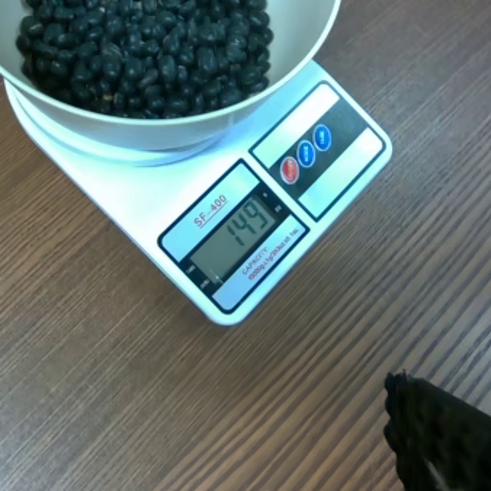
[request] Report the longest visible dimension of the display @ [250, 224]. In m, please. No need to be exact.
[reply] About 0.05m.
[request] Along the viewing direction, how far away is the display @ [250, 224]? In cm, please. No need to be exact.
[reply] I'd say 26cm.
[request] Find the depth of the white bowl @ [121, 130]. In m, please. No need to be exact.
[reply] Somewhere near 0.19m.
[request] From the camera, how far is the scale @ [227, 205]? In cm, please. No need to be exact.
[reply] It's about 26cm away.
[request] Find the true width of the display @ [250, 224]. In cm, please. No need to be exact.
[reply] Somewhere near 2cm.
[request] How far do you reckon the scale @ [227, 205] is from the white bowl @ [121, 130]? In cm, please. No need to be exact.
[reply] Somewhere around 9cm.
